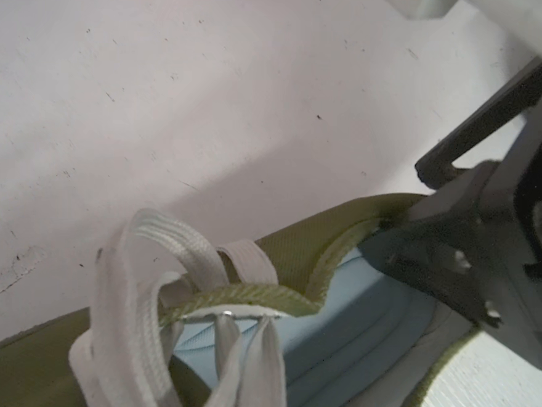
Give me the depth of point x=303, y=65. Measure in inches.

10.5 inches

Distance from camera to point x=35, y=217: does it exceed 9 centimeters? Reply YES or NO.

YES

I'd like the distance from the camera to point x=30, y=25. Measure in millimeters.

207 millimeters

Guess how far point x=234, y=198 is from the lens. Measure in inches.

8.8 inches

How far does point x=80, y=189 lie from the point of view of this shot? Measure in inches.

7.6 inches

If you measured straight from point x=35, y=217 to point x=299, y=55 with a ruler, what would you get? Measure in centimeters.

18.0 centimeters

